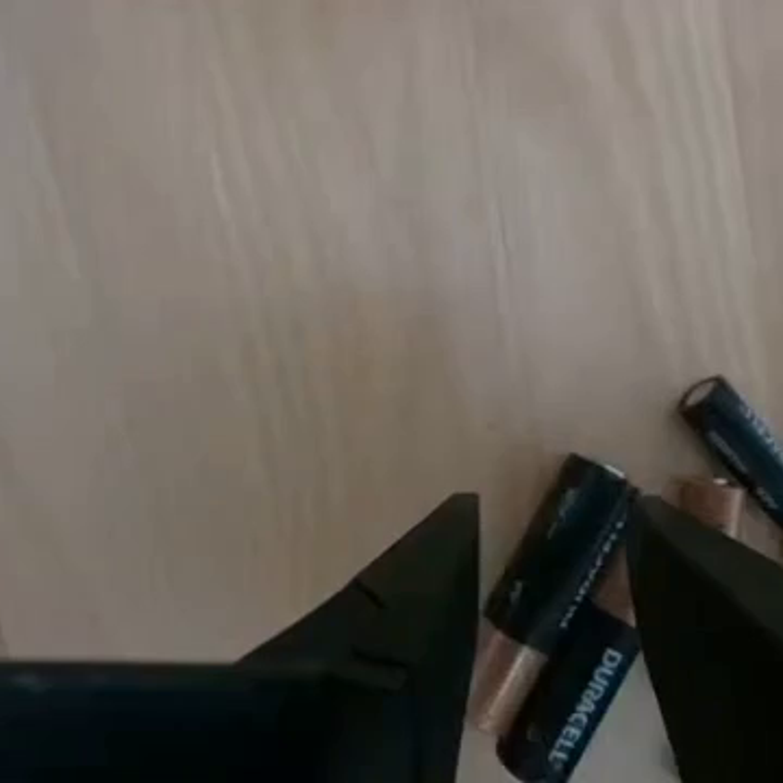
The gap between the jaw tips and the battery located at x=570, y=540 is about 1 cm.
